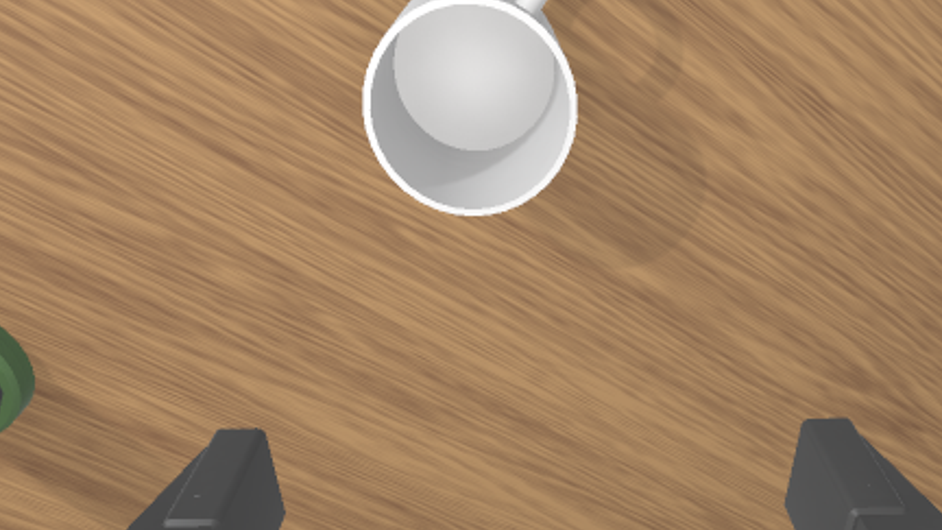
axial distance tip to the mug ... 0.33 meters.
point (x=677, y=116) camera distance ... 0.40 meters.
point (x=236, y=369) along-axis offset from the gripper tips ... 0.33 meters.
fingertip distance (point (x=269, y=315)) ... 0.39 meters.
